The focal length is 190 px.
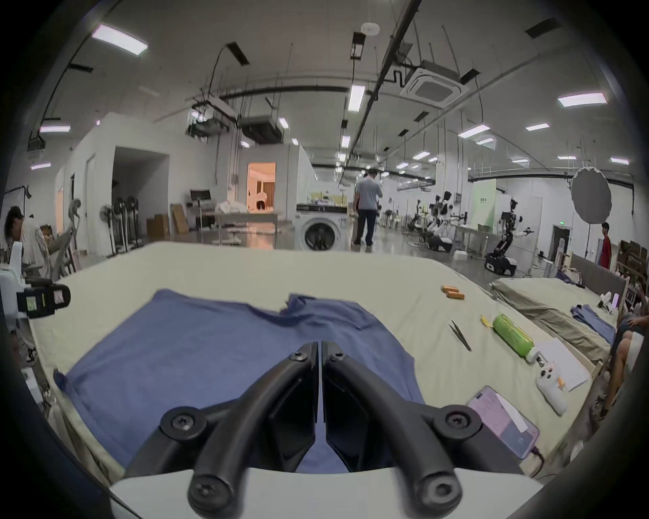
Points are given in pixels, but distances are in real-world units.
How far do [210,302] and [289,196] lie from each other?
22.132 ft

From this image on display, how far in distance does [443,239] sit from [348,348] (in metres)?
4.880

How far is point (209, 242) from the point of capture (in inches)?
146.14

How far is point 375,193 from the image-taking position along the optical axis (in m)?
3.596

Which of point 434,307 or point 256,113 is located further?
point 256,113

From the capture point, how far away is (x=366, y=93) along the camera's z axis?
10.691 ft

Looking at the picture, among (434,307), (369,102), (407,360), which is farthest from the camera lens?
(369,102)

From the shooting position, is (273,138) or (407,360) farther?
(273,138)

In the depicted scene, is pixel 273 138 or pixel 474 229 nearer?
pixel 474 229

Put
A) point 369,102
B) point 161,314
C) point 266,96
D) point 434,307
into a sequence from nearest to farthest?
point 161,314, point 434,307, point 369,102, point 266,96

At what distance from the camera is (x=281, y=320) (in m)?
0.421

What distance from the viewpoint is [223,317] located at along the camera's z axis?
41.7 cm

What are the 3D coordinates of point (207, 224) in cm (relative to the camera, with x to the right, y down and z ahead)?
(-377.7, -114.6, 538.9)

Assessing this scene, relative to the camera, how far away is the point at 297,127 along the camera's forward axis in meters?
7.680

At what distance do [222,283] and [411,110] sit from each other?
28.667 feet

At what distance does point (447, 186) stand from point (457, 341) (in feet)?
23.797

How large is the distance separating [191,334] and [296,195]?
685.5cm

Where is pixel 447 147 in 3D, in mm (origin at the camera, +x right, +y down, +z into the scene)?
(4463, -4101, 5254)

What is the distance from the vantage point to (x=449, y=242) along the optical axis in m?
4.143

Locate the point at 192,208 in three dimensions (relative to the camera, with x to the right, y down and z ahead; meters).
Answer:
(-4.104, -1.598, 4.924)

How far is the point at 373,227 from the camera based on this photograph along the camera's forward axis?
150.09 inches

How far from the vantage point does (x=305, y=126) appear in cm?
764.0

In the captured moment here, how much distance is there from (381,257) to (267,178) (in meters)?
7.019
